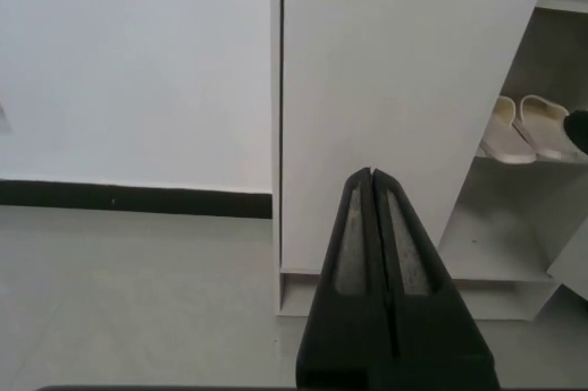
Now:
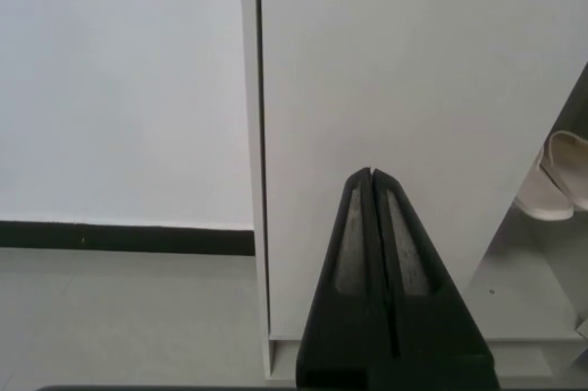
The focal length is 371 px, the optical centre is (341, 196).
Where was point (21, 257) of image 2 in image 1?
[60, 215]
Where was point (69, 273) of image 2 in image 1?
[103, 229]
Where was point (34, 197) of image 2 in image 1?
[74, 160]
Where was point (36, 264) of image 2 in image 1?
[74, 221]
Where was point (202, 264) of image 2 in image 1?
[219, 223]
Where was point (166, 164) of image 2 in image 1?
[191, 131]
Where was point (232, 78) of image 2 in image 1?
[251, 53]
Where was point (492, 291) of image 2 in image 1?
[474, 240]
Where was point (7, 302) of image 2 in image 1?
[51, 250]
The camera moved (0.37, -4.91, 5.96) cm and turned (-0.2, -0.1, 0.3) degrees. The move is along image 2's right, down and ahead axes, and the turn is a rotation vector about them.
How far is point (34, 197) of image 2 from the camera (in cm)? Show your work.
Same point in image 1: (74, 160)
Lens distortion: small
With the camera's turn undone = (74, 160) rotated by (0.2, 0.1, -0.3) degrees = (75, 160)
Disparity in x = 75 - 34 = 41 px
Pixels from centre = 75 - 341 = -266 px
Depth = (focal length * move right - pixels from centre * move ahead) / disparity = (371 * 0.37 - (-266) * 5.96) / 41 = (137.27 - (-1585.36)) / 41 = 1722.63 / 41 = 42.0 cm
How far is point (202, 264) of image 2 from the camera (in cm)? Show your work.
Same point in image 1: (219, 223)
Lens distortion: small
With the camera's turn undone = (219, 223) rotated by (0.2, 0.1, -0.3) degrees = (220, 222)
Disparity in y = 222 - 264 = -42 px
Pixels from centre = 222 - 196 = 26 px
Depth = (focal length * move down - pixels from centre * move ahead) / disparity = (371 * (-4.91) - 26 * 5.96) / (-42) = (-1821.61 - 154.96) / (-42) = -1976.57 / (-42) = 47.1 cm
